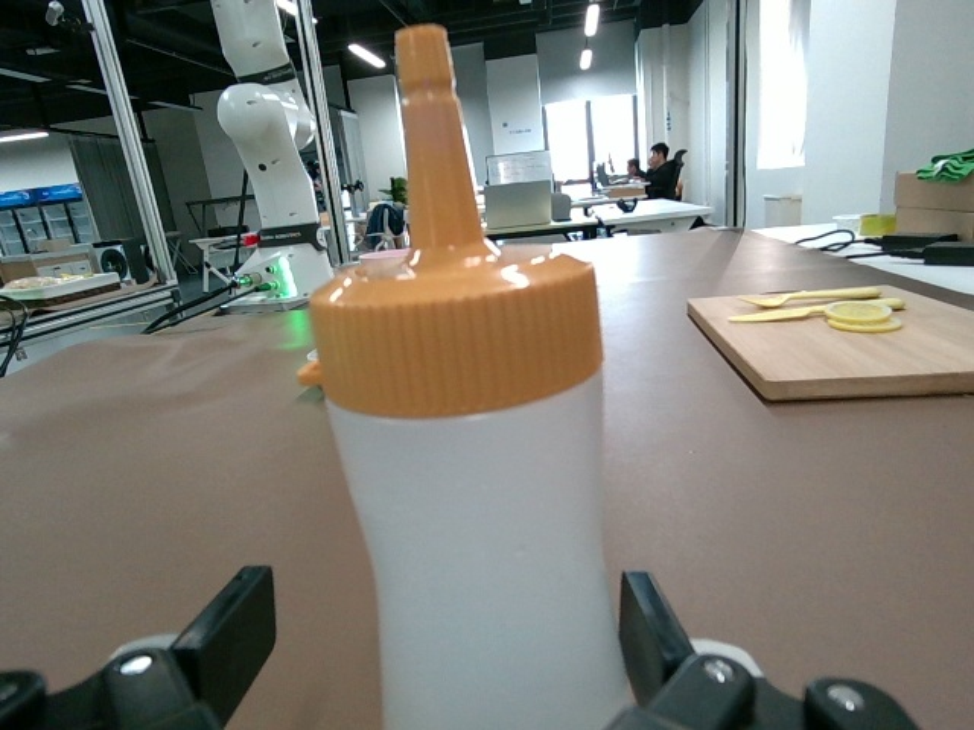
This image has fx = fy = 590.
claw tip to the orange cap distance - 10.3 centimeters
